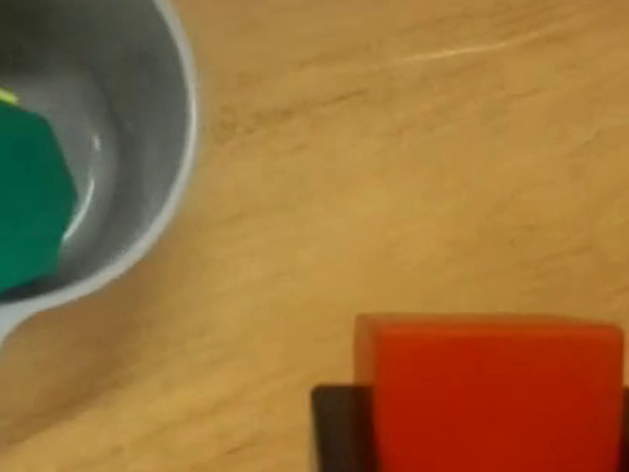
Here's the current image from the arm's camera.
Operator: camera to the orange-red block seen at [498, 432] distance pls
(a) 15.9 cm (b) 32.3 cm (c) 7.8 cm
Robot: a
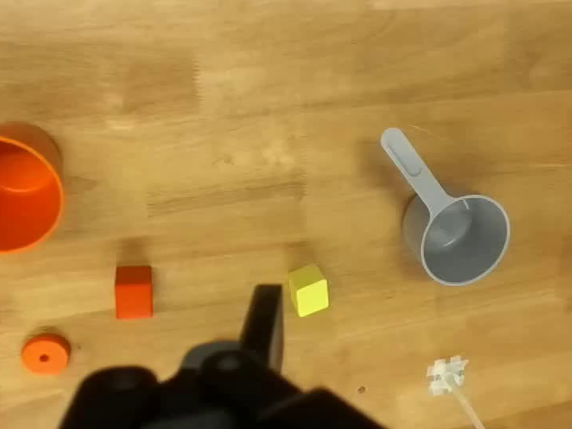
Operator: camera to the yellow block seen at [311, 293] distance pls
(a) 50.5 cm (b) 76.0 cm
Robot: a
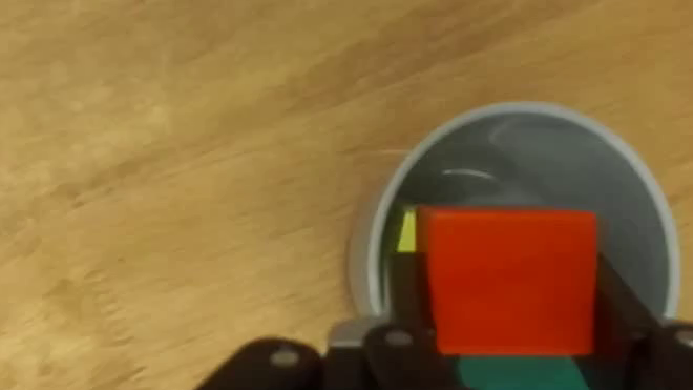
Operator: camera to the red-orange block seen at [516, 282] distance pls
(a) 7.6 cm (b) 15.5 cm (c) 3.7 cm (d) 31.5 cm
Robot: b
